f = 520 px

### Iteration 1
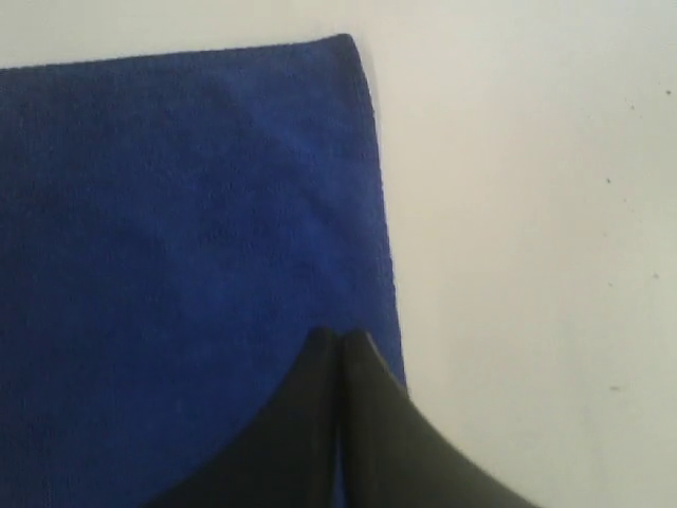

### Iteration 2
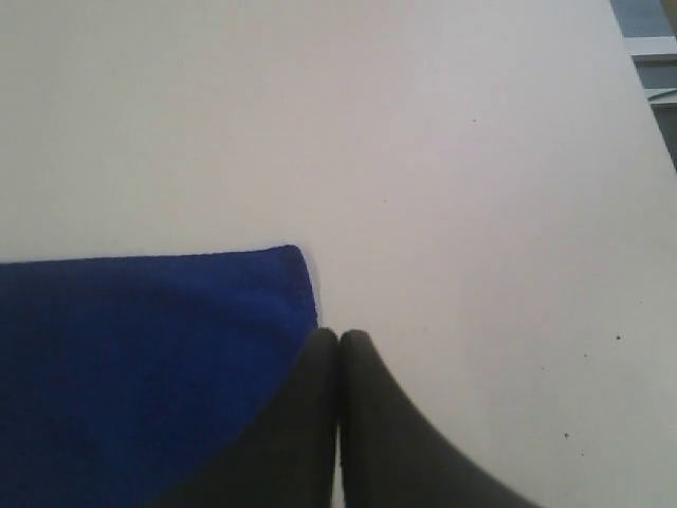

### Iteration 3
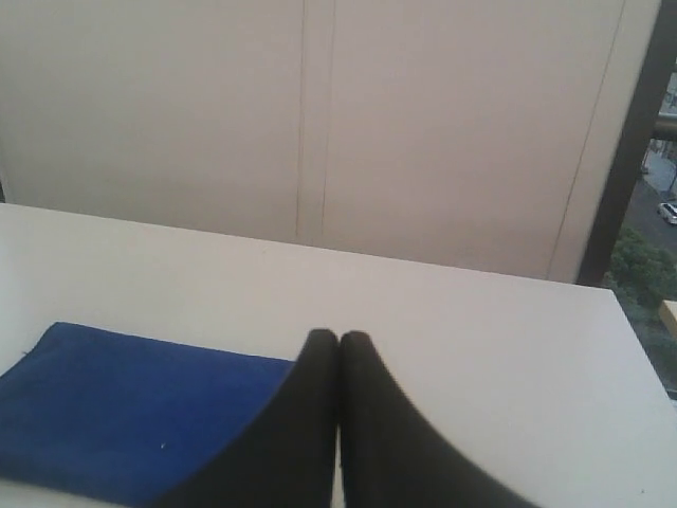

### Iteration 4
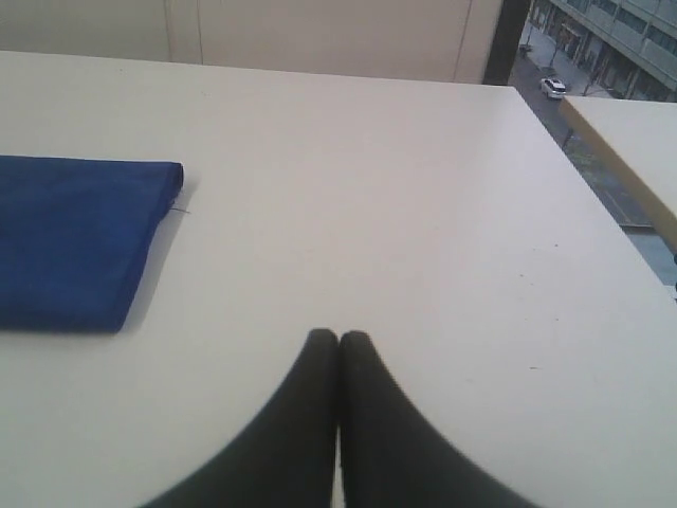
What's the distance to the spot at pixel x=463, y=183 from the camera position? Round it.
About 50 centimeters
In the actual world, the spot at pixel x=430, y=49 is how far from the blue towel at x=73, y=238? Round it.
About 91 centimeters
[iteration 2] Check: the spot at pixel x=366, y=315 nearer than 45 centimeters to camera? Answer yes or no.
Yes
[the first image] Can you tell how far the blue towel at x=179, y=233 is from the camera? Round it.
About 21 centimeters
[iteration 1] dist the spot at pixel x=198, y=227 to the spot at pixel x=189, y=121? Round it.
About 5 centimeters
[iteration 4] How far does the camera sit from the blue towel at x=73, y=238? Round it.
About 37 centimeters
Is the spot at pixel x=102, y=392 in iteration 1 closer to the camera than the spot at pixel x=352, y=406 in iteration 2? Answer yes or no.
No
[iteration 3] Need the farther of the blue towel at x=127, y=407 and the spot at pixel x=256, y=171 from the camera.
The spot at pixel x=256, y=171
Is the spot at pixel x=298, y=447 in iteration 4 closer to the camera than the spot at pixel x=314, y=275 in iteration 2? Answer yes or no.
Yes
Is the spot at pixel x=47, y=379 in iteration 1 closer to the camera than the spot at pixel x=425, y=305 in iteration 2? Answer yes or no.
Yes
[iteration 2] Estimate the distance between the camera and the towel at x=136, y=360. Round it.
About 23 centimeters
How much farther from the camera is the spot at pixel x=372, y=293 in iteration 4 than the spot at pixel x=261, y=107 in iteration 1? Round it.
14 centimeters
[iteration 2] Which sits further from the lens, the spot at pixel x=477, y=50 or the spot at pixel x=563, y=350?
The spot at pixel x=477, y=50
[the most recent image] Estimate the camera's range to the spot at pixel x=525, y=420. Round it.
About 29 centimeters
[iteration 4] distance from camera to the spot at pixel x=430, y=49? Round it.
About 110 centimeters
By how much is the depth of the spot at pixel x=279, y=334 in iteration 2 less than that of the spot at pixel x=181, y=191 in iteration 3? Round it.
99 centimeters
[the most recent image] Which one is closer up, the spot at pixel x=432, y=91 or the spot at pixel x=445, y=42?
The spot at pixel x=432, y=91
